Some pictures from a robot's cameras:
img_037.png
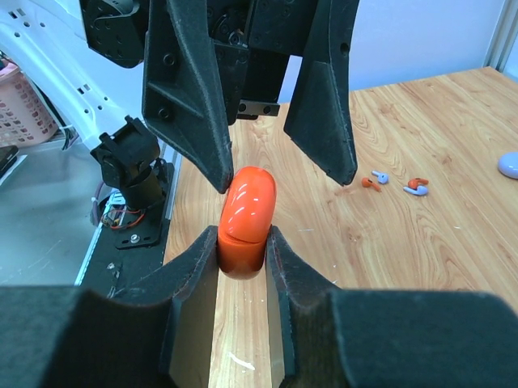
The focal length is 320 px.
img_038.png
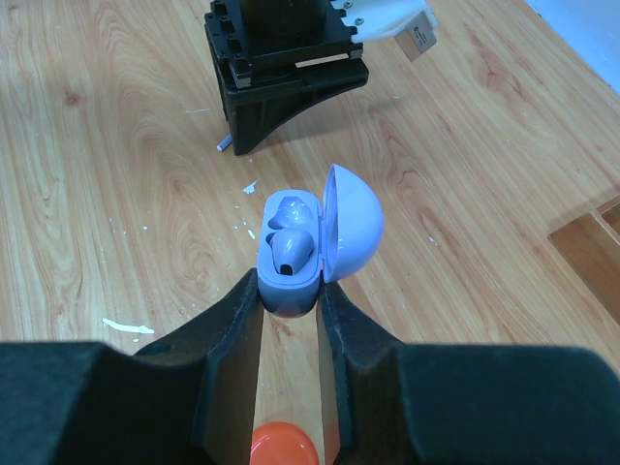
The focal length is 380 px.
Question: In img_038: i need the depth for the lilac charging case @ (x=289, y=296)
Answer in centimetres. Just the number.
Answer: 11.5

